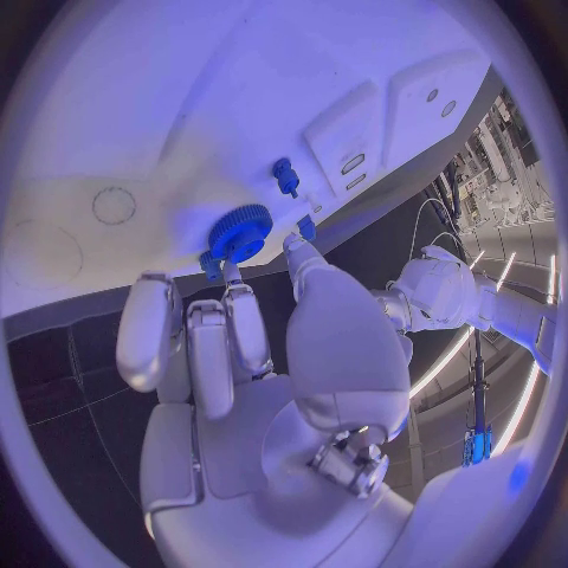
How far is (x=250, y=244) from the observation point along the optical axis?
0.135 meters

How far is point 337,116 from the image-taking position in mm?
72

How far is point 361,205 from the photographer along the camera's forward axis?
272mm

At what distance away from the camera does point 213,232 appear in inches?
4.80

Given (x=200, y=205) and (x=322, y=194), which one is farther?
(x=322, y=194)

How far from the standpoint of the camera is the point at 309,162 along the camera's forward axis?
0.109 m

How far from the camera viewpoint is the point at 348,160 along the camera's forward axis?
0.114 meters

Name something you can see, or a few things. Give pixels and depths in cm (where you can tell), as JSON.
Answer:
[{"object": "board", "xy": [142, 107]}, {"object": "blue peg", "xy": [285, 178], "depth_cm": 9.6}, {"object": "gear", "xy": [240, 231], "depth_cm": 12.5}]

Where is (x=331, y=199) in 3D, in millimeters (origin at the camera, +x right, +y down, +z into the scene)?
(69, -87, 191)

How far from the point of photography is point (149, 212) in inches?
2.78

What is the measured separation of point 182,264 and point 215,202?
0.240ft

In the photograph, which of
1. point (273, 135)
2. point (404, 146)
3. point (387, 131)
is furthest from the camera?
point (404, 146)

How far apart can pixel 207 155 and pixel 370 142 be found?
0.425 ft

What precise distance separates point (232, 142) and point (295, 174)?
4.6 cm

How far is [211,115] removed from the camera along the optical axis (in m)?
0.048

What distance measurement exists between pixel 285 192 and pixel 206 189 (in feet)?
0.170

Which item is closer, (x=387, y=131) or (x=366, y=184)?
(x=387, y=131)

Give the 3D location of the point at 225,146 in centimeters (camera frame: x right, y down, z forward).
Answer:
(-2.7, -5.5, 6.6)
